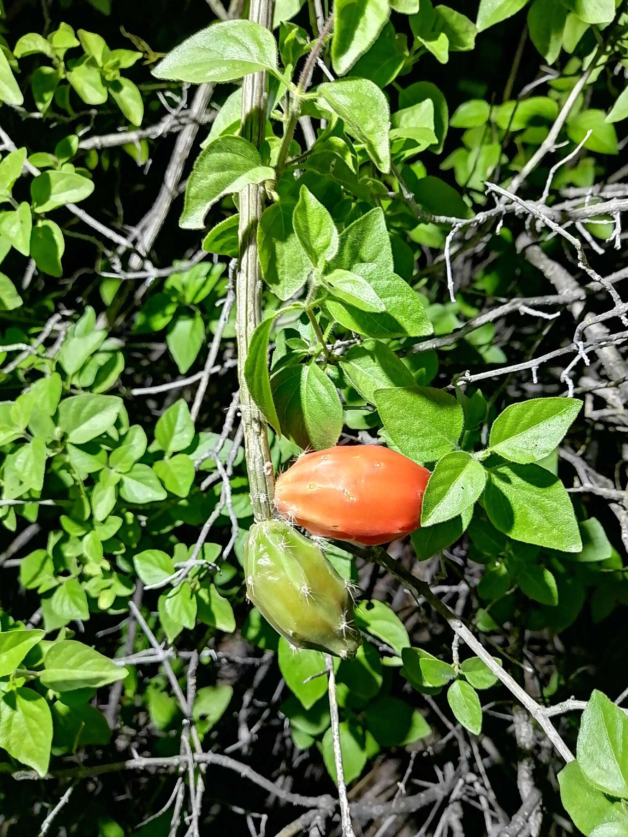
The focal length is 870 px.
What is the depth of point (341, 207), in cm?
27.4
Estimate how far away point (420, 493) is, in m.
0.232
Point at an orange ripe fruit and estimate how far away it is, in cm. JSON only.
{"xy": [353, 493], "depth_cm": 22.4}
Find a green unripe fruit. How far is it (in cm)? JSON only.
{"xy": [298, 589], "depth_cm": 22.1}
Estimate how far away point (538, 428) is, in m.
0.235
